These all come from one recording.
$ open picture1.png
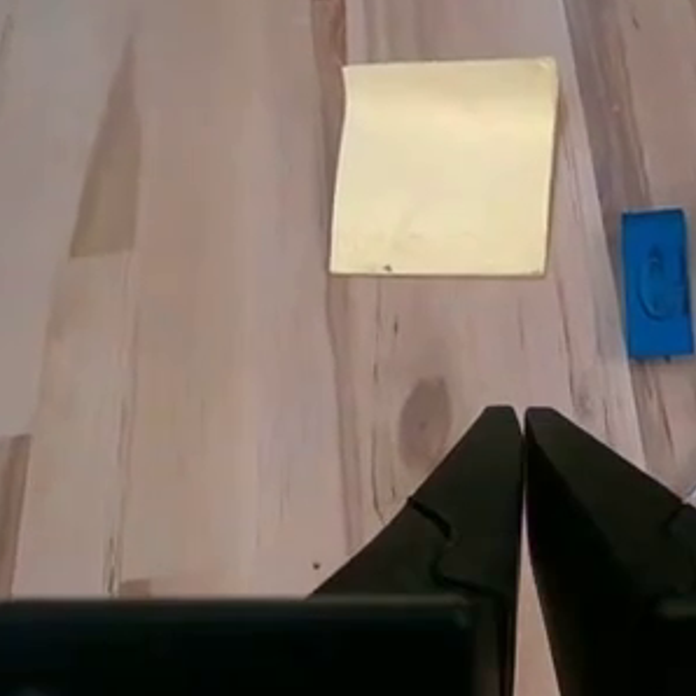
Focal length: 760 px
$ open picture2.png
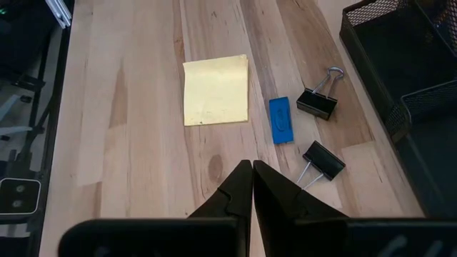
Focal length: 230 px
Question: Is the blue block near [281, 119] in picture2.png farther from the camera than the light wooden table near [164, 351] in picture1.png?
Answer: no

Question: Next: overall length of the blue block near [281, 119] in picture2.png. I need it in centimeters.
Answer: 4.7

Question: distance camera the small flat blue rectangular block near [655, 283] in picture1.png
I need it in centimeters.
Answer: 23.0

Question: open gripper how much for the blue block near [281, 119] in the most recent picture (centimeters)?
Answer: 2.0

